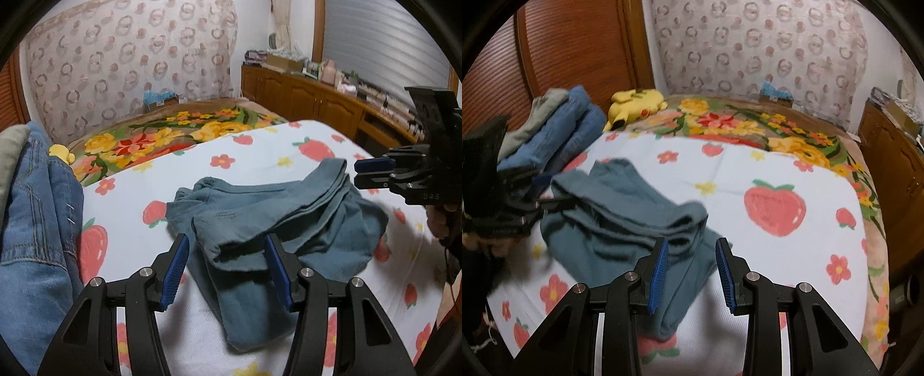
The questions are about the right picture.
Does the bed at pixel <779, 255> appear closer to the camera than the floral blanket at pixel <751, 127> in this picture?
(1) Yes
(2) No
(1) Yes
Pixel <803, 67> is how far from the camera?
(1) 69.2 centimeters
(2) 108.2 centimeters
(2) 108.2 centimeters
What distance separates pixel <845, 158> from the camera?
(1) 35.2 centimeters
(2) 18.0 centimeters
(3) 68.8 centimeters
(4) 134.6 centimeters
(3) 68.8 centimeters
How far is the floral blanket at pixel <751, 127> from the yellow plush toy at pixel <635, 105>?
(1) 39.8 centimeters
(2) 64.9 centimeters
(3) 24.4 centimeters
(2) 64.9 centimeters
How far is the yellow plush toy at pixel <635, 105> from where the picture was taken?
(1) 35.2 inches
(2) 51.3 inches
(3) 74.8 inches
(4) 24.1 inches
(1) 35.2 inches
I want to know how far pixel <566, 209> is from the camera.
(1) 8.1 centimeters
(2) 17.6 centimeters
(2) 17.6 centimeters
